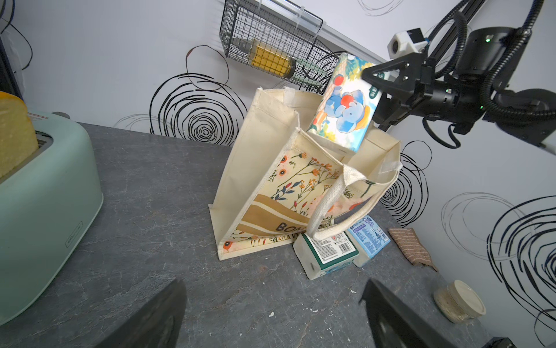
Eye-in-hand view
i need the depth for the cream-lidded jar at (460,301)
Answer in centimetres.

49.2 centimetres

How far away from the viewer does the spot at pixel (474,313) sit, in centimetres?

48.0 centimetres

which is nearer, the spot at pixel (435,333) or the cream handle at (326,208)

the spot at pixel (435,333)

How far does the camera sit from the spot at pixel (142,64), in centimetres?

52.2 centimetres

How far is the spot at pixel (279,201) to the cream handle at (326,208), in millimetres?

82 millimetres

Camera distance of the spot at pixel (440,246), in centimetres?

70.1 centimetres

